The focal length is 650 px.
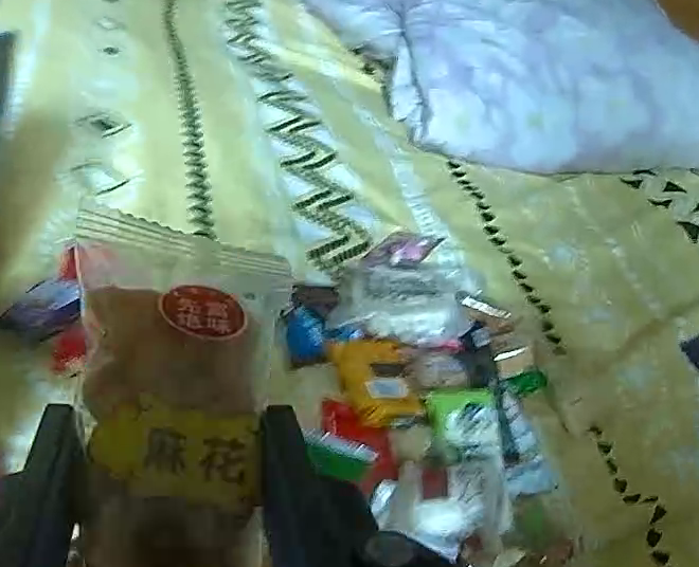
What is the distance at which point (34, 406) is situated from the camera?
1.101 feet

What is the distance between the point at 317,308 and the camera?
489 millimetres

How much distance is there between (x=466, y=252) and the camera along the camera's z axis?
66.7 cm

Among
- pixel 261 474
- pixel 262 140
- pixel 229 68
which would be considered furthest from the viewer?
pixel 229 68

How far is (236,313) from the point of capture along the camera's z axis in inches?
4.72

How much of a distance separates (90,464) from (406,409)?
34.4 centimetres

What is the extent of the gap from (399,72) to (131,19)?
390 millimetres

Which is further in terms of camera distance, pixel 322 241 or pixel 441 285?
pixel 322 241

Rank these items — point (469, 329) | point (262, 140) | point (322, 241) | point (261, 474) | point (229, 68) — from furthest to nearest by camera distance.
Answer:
point (229, 68) > point (262, 140) > point (322, 241) > point (469, 329) > point (261, 474)

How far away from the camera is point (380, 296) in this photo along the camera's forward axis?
48.9 cm

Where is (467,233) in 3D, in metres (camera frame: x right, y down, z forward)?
(0.129, -0.053, 0.700)

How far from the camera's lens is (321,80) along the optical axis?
3.013ft

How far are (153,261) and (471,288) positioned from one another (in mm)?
479

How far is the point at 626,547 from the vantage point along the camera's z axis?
16.98 inches

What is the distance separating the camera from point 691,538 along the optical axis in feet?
1.483

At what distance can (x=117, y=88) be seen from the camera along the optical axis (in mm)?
667

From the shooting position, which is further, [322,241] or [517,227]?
[517,227]

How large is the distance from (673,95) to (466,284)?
23.13 inches

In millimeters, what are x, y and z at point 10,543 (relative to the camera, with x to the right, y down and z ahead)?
(-41, 34, 70)

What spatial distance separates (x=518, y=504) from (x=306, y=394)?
16.3cm

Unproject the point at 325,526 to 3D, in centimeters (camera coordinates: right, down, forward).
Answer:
(-0.2, 3.3, 8.7)

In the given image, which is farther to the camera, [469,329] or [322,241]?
[322,241]

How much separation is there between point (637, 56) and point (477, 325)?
63.6 cm
